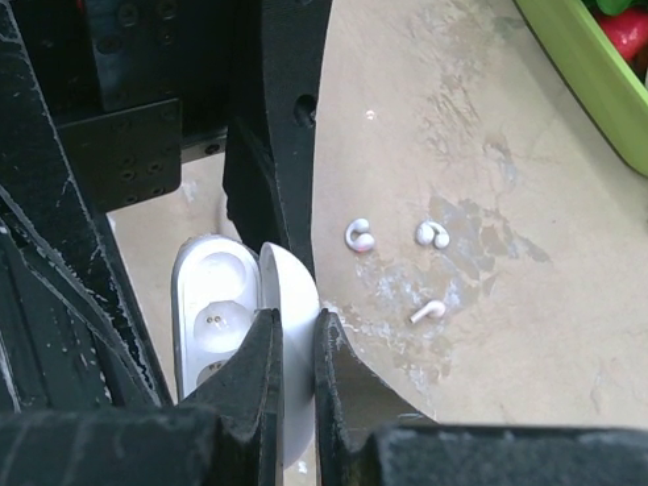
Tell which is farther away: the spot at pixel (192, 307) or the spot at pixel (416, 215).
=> The spot at pixel (416, 215) is the more distant one.
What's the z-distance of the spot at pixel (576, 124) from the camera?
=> I'd say 51 cm.
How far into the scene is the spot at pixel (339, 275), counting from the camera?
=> 43 cm.
